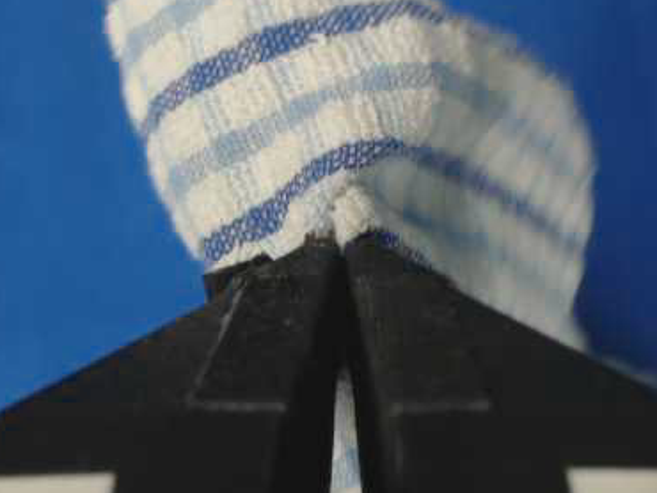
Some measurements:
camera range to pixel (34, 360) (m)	0.357
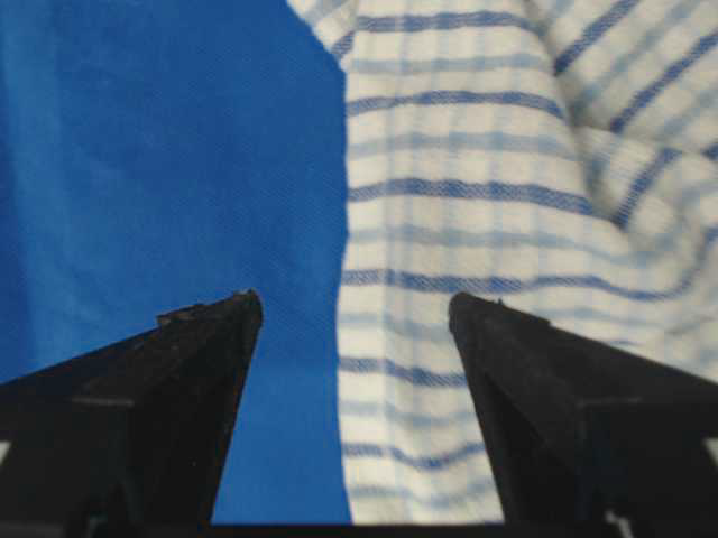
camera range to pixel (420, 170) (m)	0.228
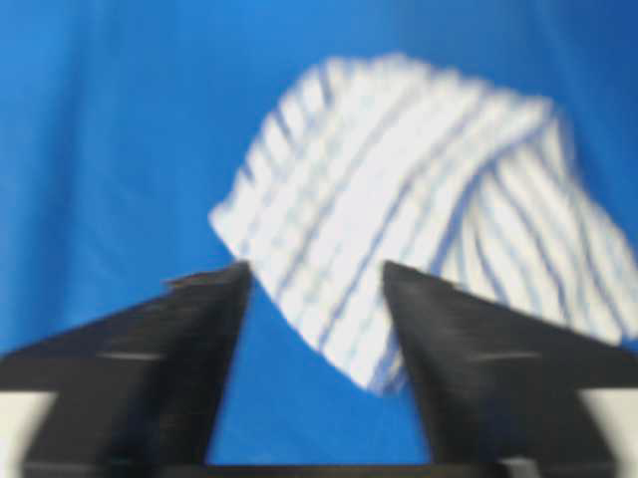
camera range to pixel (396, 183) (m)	0.317
